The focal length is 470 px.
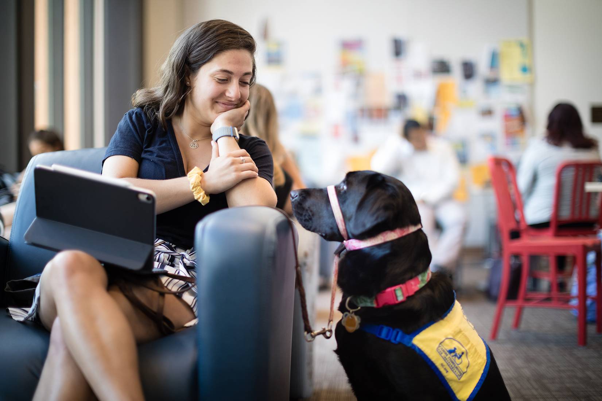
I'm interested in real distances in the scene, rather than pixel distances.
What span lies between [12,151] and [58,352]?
244cm

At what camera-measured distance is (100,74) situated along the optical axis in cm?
418

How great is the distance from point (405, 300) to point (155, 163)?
0.75 m

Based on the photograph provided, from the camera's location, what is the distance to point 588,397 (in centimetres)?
162

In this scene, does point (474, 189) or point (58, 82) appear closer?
point (58, 82)

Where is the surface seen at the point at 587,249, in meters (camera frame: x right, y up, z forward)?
(1.38, -0.24, 2.24)

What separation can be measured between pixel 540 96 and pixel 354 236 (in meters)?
4.90

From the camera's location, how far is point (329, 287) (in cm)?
379

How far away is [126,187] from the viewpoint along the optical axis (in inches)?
35.8

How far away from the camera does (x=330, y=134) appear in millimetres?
5195

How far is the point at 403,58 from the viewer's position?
5133mm

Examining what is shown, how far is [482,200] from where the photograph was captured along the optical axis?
16.7ft

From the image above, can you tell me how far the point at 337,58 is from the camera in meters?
5.15

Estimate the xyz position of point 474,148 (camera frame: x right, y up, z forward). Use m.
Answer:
(1.91, 0.58, 5.12)

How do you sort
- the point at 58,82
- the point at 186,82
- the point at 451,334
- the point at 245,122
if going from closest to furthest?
the point at 451,334
the point at 186,82
the point at 245,122
the point at 58,82

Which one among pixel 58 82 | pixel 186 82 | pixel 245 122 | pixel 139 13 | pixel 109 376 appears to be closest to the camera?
pixel 109 376

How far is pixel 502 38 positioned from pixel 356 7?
64.4 inches

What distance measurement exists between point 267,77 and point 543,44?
3.06 meters

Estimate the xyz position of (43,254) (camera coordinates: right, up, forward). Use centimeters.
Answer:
(-77, -16, 139)

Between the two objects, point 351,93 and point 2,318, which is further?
point 351,93

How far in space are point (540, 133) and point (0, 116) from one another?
197 inches

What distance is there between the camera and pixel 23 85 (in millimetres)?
2873
